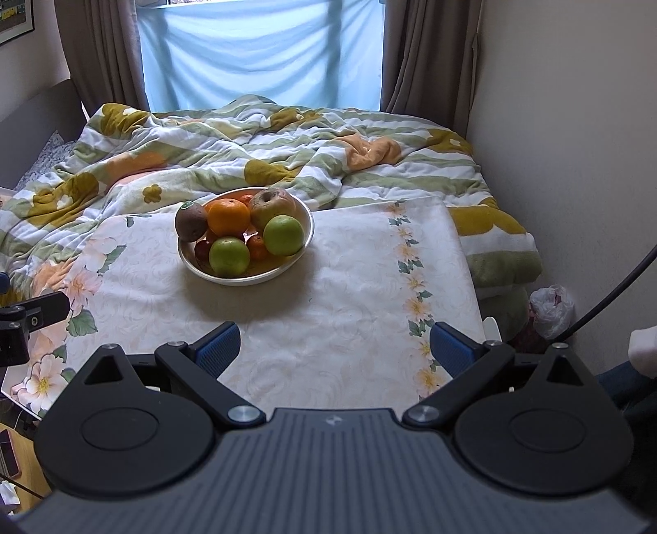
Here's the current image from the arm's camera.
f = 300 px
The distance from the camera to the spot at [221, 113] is 46.3 in.
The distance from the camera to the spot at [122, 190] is 30.8 in.
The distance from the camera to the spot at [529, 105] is 30.7 in.
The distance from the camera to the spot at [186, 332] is 13.2 in.
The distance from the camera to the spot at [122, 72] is 42.3 in.
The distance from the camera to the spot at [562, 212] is 27.2 in.
